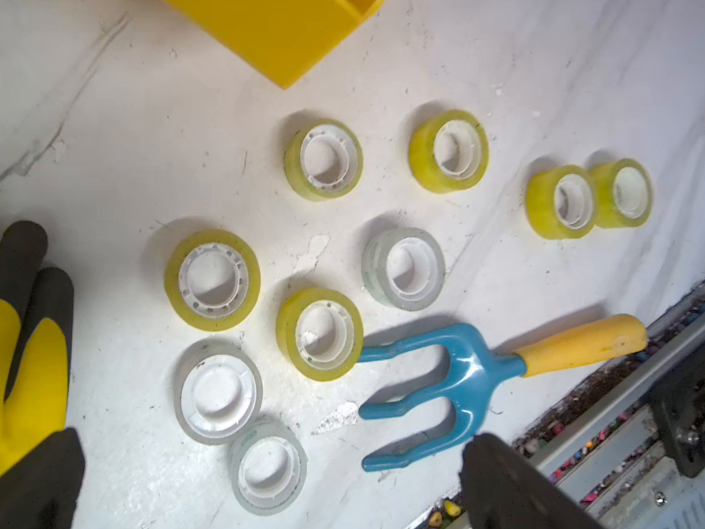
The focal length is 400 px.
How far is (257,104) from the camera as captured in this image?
219 millimetres

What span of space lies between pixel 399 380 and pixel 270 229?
12.1 centimetres

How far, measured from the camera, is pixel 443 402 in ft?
0.922

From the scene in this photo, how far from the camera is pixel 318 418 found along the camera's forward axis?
0.241m

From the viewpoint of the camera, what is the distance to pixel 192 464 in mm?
208

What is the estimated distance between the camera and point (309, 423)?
0.783ft

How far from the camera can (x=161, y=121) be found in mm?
194

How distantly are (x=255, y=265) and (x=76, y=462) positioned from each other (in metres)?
0.127

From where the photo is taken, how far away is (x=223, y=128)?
0.211 metres

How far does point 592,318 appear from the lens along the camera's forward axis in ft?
1.132

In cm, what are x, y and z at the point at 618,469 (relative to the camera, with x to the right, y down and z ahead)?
(19.4, 14.3, 36.1)

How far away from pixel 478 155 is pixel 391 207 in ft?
0.214

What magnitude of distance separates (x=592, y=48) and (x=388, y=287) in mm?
263

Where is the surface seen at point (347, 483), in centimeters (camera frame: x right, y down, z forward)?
(-0.6, 12.0, 25.1)

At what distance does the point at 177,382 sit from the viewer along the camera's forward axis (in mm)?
197

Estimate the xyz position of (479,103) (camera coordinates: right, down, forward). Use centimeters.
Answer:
(8.5, -10.7, 29.4)

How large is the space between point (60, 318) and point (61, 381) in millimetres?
27

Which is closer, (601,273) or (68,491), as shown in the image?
(68,491)

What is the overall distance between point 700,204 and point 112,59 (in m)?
0.476

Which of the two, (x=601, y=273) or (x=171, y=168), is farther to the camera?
(x=601, y=273)

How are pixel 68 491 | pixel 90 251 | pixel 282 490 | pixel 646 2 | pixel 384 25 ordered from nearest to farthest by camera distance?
pixel 68 491 → pixel 90 251 → pixel 282 490 → pixel 384 25 → pixel 646 2

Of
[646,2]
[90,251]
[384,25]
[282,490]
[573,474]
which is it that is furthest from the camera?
[646,2]
